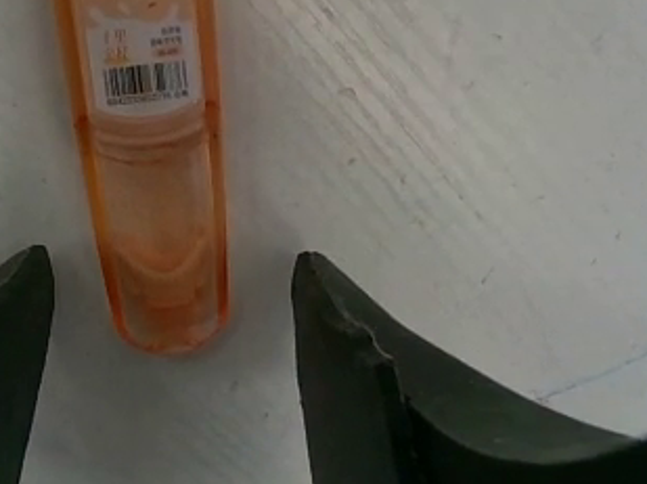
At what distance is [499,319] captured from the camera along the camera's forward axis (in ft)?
0.542

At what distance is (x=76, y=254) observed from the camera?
145 millimetres

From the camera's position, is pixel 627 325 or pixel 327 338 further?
pixel 627 325

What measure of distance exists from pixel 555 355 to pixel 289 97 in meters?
0.074

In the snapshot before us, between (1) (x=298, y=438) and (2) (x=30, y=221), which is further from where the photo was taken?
(1) (x=298, y=438)

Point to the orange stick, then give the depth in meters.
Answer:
(145, 82), 0.125 meters

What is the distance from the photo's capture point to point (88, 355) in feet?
0.496

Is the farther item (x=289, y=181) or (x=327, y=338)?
(x=289, y=181)

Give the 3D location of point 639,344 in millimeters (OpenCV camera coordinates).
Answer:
(61, 20, 173)

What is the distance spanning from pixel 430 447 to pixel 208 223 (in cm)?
7.5

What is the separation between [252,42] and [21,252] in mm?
54

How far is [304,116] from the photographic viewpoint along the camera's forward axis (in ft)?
0.478

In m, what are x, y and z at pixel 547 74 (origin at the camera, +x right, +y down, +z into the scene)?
(0.040, -0.030, 0.152)

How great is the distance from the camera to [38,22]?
132 mm

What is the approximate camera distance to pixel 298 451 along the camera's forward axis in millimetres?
166

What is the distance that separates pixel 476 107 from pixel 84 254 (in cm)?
7.6

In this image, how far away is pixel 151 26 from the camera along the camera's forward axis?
0.123m

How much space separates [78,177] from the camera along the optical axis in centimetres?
14.1
